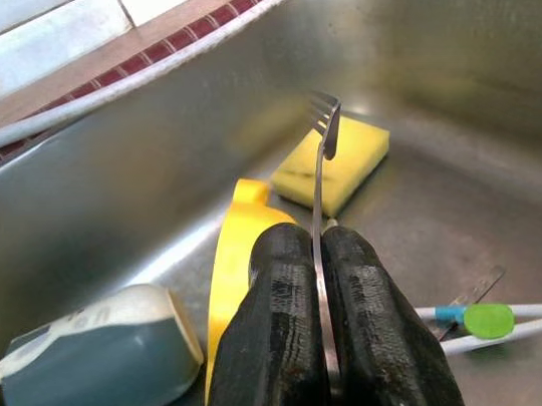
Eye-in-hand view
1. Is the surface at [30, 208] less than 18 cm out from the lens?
no
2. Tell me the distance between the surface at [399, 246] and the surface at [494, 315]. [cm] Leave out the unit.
9.5
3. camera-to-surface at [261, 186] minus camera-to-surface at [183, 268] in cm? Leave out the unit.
-6.9
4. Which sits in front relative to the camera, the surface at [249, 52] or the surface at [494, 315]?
surface at [494, 315]
